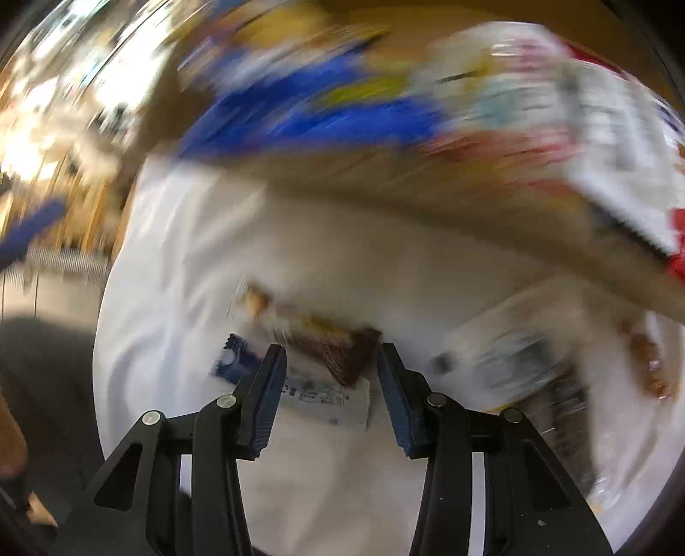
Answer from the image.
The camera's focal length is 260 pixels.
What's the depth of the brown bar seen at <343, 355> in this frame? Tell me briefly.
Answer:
It's about 12.8cm away.
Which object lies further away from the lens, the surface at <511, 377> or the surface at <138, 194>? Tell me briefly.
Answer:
The surface at <138, 194> sits farther back.
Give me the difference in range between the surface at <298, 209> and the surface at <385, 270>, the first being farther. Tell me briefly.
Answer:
The surface at <298, 209> is farther by 2.6cm.
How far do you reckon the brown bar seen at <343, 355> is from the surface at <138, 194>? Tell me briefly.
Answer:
~35.6cm
